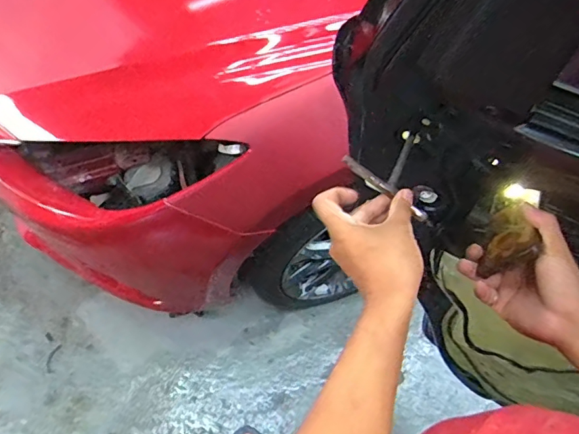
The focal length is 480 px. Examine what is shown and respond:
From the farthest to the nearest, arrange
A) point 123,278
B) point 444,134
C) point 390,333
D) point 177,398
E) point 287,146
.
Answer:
1. point 177,398
2. point 123,278
3. point 287,146
4. point 444,134
5. point 390,333

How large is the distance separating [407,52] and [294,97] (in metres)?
0.424

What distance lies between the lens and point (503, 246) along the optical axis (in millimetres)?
542

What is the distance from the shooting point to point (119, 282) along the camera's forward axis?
124.8cm

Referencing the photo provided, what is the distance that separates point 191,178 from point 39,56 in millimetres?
426

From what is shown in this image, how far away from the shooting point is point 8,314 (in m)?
1.552

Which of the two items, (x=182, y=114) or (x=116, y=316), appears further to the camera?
(x=116, y=316)

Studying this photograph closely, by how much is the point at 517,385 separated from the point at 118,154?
988mm

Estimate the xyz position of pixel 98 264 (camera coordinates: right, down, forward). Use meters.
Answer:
(-0.477, 0.120, 1.209)

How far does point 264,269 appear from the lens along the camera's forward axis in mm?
1376

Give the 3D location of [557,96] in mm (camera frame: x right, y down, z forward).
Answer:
(244, -109, 438)

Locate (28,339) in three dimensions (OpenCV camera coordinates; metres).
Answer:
(-0.811, 0.379, 1.502)

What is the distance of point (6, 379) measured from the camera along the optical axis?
1.423m

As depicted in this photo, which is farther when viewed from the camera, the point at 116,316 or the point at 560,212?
the point at 116,316

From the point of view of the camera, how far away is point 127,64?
37.44 inches

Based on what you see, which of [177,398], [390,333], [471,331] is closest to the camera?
[390,333]

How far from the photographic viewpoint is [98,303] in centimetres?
154.6

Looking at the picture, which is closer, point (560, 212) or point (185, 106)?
point (560, 212)

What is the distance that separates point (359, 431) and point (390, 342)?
0.270ft

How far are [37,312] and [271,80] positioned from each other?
1.162 meters

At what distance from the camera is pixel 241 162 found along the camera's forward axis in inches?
36.73

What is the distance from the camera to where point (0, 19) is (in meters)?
1.072

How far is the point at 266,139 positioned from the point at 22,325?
44.28 inches
